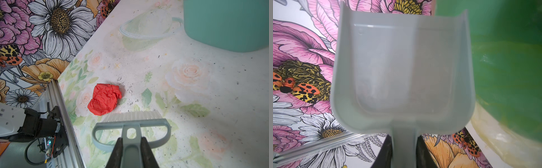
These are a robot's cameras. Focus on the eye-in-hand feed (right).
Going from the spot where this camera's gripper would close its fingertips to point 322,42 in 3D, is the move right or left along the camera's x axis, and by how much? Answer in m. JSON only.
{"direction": "left", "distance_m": 0.189}

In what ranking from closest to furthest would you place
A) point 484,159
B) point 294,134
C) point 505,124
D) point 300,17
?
point 505,124
point 300,17
point 294,134
point 484,159

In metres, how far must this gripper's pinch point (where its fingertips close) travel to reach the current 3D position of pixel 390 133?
0.016

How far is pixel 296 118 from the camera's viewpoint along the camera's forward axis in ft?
1.157

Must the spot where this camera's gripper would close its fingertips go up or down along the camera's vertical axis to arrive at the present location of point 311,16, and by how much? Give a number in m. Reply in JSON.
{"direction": "up", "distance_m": 0.170}

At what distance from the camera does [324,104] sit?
1.134ft

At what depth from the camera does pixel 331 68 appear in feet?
0.869

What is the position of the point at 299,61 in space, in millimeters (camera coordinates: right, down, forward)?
(-258, -44, 232)

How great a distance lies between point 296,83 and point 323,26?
0.185 m

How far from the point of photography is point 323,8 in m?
0.183

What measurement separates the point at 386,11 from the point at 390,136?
232mm

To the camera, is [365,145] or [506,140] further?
[365,145]

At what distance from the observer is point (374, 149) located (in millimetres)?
490

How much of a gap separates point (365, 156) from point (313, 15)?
0.550 m

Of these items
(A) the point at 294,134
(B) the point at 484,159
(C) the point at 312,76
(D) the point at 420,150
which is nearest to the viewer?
(D) the point at 420,150

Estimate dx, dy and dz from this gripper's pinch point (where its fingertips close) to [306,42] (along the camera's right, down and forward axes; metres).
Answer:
(-0.219, -0.131, 0.118)

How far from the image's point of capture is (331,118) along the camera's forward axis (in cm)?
41.1

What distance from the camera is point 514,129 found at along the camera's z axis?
86 mm

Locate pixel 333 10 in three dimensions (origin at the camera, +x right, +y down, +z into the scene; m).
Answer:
(-0.143, -0.132, 0.189)

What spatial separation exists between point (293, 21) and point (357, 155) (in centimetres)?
54.2

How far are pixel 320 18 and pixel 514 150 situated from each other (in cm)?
33.9

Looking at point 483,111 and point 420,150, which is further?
point 483,111

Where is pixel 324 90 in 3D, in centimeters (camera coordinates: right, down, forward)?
(-26.0, 2.9, 30.8)

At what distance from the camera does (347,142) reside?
0.507 metres

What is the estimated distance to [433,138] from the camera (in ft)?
1.704

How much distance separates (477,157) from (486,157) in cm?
5.2

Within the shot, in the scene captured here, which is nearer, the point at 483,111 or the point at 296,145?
the point at 483,111
